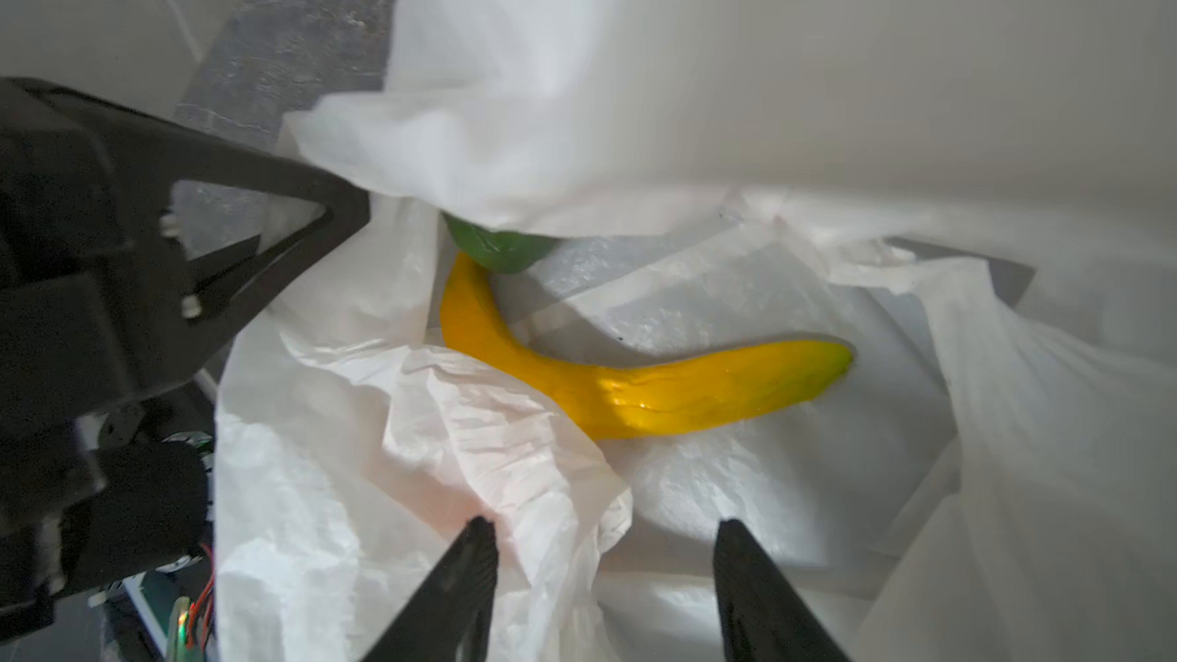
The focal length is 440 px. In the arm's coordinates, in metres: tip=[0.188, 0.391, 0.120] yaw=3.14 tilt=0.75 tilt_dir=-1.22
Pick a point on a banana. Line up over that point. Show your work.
Banana: at (652, 395)
Where the gripper would land: (678, 461)
Offset right in the picture ≈ -0.006 m
Offset up in the picture ≈ 0.026 m
Picture right, in the arm's axes = (cos(yaw), sin(yaw)) = (cos(3.14), sin(3.14)) = (-1.000, 0.002)
Picture up, in the arm's axes = (-sin(yaw), cos(yaw)) = (-0.002, -1.000)
Move = offset right × picture right + offset up × picture up = -0.006 × (-1.000, 0.002) + 0.026 × (-0.002, -1.000) = (0.006, -0.026) m
Goal = tip + move = (0.188, 0.391) + (0.006, -0.026) = (0.194, 0.365) m
Length of the move = √(0.006² + (-0.026)²) = 0.027 m
Lined up already (within 0.02 m)? 0.027 ≥ 0.02, so no
